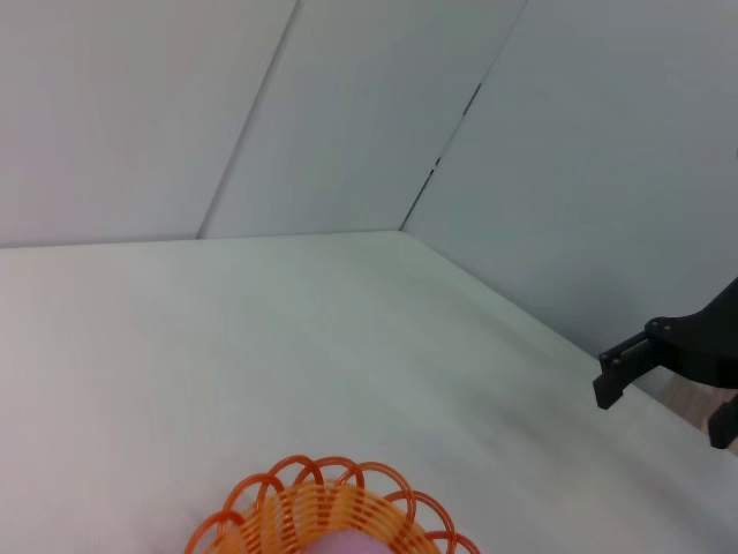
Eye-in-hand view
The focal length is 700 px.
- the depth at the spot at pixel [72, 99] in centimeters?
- 43.1 cm.
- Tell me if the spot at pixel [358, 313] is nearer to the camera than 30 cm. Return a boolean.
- False
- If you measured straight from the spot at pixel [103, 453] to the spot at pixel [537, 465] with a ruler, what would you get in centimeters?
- 32.8 cm.
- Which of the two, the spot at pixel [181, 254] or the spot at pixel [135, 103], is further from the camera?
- The spot at pixel [181, 254].
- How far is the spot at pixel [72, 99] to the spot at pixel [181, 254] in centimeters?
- 17.0 cm.
